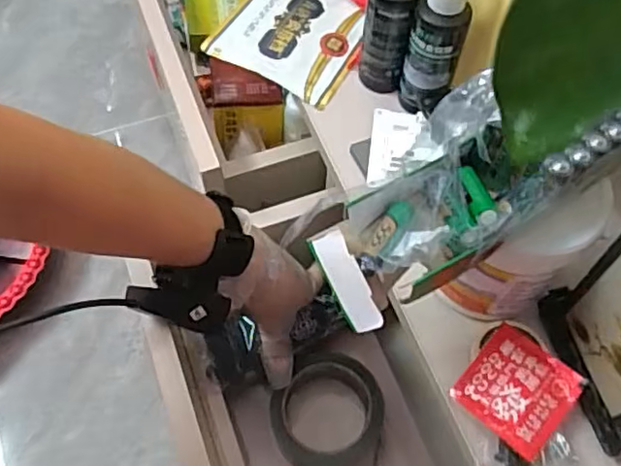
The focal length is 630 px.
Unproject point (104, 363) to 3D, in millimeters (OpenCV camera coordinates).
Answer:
(-254, 160, 782)

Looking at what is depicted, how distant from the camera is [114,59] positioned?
106.0 cm

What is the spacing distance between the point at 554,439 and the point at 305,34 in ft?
1.276

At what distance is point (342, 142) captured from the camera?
56.4 cm

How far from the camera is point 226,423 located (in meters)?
0.539

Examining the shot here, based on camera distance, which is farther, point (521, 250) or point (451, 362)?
point (451, 362)

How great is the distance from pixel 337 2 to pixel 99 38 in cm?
62.4

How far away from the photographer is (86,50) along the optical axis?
1079 millimetres

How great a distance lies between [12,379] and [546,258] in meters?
0.674

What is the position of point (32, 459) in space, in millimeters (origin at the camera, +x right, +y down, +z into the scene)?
(-319, 260, 732)

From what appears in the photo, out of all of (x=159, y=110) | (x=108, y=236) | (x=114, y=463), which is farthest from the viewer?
(x=159, y=110)

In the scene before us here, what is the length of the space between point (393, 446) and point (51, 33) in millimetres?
918

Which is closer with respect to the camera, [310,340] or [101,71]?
[310,340]

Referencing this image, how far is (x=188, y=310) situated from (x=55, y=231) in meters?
0.144

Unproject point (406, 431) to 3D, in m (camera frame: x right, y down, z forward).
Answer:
(0.090, 0.186, 0.592)

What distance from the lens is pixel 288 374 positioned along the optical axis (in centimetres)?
56.8

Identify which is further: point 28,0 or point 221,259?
point 28,0

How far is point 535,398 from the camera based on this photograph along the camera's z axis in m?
0.398

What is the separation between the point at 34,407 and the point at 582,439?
2.047ft

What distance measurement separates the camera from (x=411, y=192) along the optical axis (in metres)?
0.338

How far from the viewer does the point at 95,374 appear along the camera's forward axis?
30.56 inches

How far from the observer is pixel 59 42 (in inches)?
43.22

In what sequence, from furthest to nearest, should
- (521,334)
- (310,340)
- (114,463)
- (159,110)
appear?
1. (159,110)
2. (114,463)
3. (310,340)
4. (521,334)
